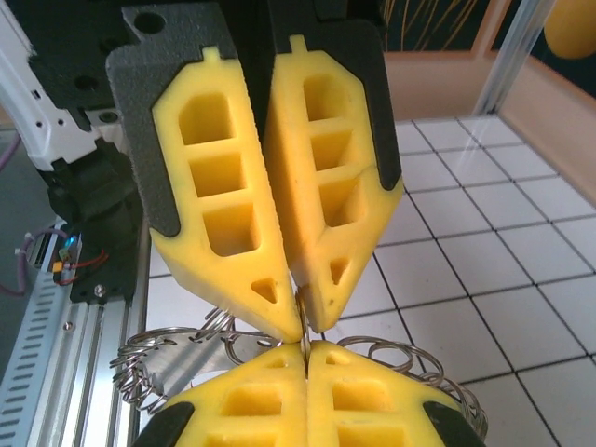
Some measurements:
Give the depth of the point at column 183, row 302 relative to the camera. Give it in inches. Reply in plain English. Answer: The distance from the camera to the point at column 183, row 302 is 17.5 in.
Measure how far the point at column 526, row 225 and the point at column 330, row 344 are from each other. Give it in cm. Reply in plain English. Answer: Measured point to point, the point at column 526, row 225 and the point at column 330, row 344 are 59.1 cm apart.
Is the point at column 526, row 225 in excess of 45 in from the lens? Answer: No.
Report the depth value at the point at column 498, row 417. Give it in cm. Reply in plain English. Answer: The distance between the lens and the point at column 498, row 417 is 37.4 cm.
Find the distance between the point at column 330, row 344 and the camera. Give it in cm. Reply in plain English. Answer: The point at column 330, row 344 appears at a camera distance of 8.8 cm.
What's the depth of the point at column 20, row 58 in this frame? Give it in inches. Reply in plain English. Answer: From where the picture was taken, the point at column 20, row 58 is about 13.0 in away.
